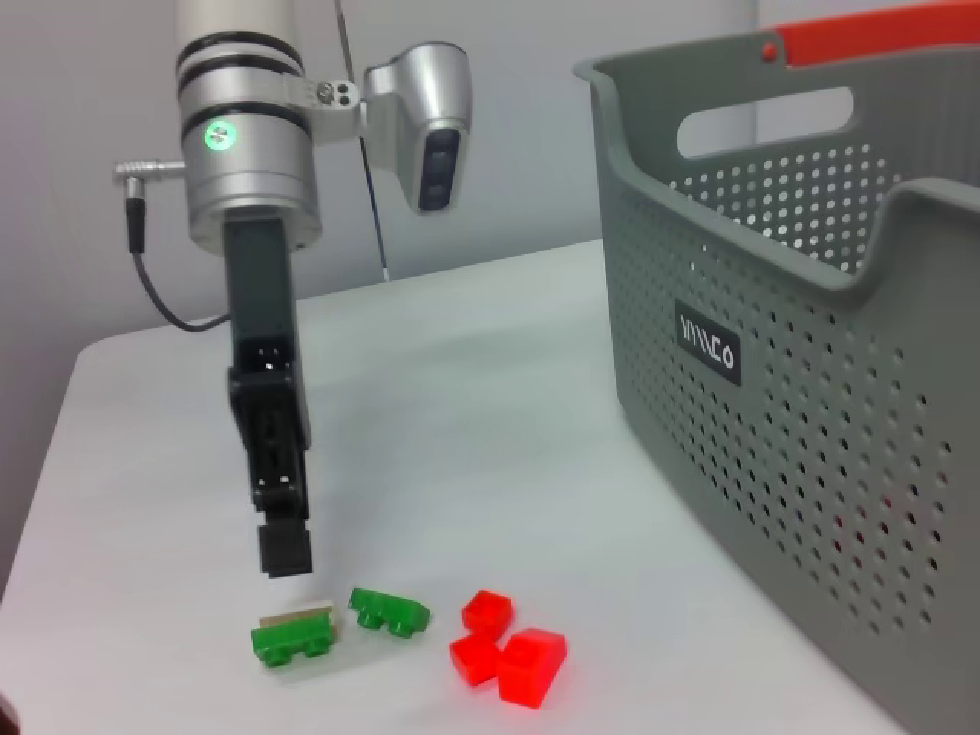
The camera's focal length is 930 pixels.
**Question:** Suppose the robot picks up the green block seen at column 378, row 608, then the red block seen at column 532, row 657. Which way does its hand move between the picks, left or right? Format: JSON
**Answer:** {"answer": "right"}

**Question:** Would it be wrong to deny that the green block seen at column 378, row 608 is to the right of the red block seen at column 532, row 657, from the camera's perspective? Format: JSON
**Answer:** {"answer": "no"}

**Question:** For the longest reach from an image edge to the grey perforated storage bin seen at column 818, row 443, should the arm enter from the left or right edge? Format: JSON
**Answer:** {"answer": "left"}

